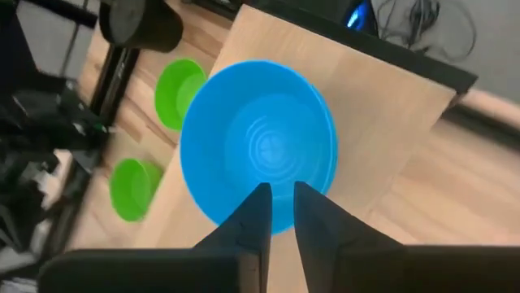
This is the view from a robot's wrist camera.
Does the green mini bowl @ (181, 80) lie within pixel columns 0 to width / 2?
Yes

Viewed in portrait after an anticlockwise quarter-turn, does the green mini bowl @ (181, 80) lie toward the bottom or top?
Bottom

